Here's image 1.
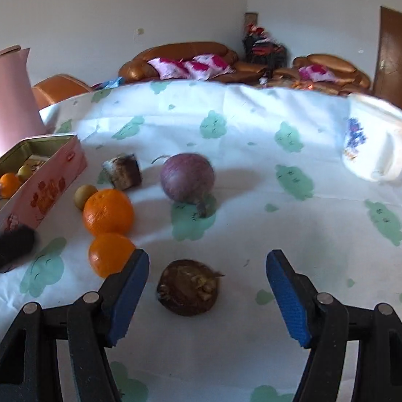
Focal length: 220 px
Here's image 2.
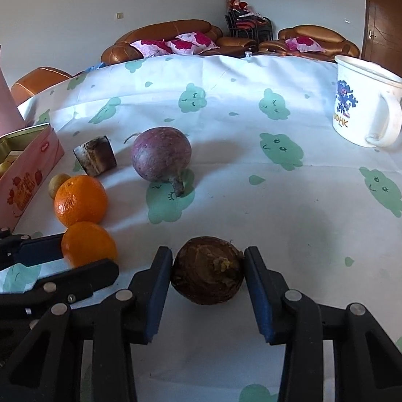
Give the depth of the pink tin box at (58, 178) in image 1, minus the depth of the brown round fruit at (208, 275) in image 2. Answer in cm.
12.3 centimeters
